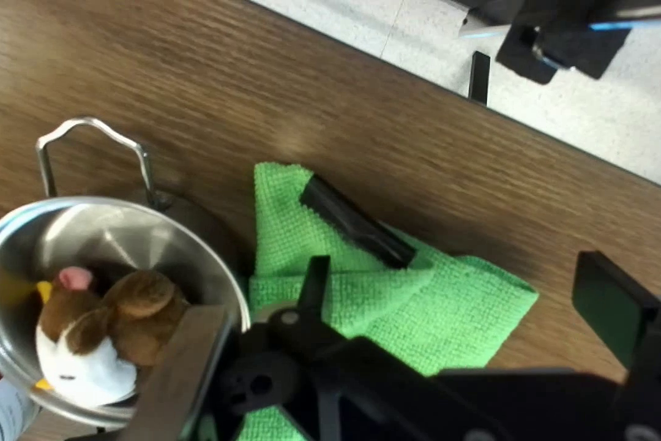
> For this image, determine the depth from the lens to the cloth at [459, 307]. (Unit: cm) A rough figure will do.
The distance from the camera to the cloth at [459, 307] is 19 cm.
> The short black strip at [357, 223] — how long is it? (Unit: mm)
Taking its longest dimension, the short black strip at [357, 223] measures about 51 mm.
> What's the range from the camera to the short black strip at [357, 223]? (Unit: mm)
The distance between the lens and the short black strip at [357, 223] is 173 mm.
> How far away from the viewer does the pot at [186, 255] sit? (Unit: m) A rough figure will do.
The z-distance from the camera to the pot at [186, 255] is 0.18 m.
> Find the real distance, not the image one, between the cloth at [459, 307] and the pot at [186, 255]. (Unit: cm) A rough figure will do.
As the crow flies, the cloth at [459, 307] to the pot at [186, 255] is 11 cm.
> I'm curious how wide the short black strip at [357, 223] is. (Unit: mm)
For the short black strip at [357, 223], the width is 13 mm.
